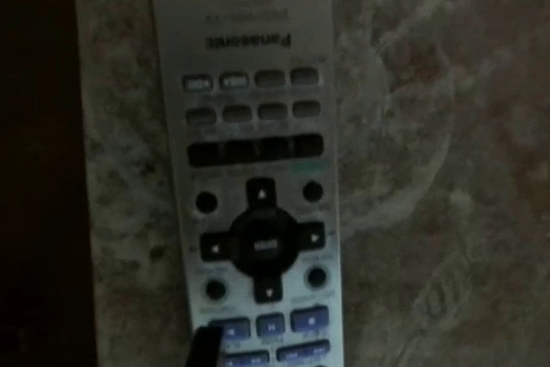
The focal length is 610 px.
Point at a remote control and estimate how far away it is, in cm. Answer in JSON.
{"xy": [242, 17], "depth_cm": 15.6}
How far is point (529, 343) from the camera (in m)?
0.24
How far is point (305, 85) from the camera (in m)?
0.17
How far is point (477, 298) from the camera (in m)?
0.23
